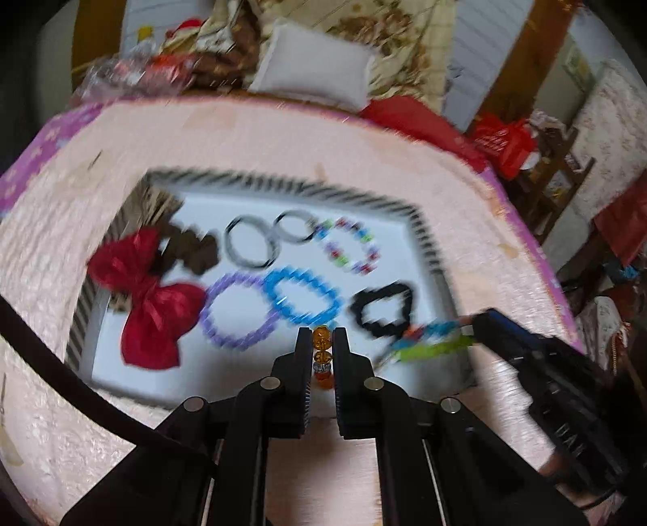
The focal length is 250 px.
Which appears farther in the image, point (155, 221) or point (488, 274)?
point (488, 274)

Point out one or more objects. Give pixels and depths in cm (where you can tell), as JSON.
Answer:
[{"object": "amber bead bracelet", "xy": [322, 356]}, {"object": "striped tray", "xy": [429, 243], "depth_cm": 26.6}, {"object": "red bow", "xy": [152, 304], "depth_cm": 15.0}, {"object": "purple bracelet", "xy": [239, 312]}, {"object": "blue bracelet", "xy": [301, 297]}, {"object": "black scrunchie", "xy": [382, 314], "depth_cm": 23.1}]

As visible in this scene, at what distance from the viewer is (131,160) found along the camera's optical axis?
264 mm

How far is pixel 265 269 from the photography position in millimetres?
223

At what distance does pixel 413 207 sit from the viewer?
0.294 metres

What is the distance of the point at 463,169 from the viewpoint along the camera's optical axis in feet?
1.703

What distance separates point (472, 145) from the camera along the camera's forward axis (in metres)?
0.618

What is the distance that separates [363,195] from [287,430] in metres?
0.258

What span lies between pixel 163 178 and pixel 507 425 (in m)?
0.485

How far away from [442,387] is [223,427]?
21.0cm

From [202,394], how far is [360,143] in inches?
19.27

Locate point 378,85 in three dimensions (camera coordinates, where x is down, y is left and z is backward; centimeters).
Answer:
(-74.0, -21.9, -77.0)

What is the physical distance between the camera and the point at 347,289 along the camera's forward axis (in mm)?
235

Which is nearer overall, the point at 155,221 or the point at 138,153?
the point at 155,221

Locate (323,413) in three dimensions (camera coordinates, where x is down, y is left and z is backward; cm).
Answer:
(10.6, 0.0, -16.5)

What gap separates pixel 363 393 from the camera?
0.074 metres

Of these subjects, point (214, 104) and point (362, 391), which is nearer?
point (362, 391)

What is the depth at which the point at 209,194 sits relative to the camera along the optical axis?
24.9 cm
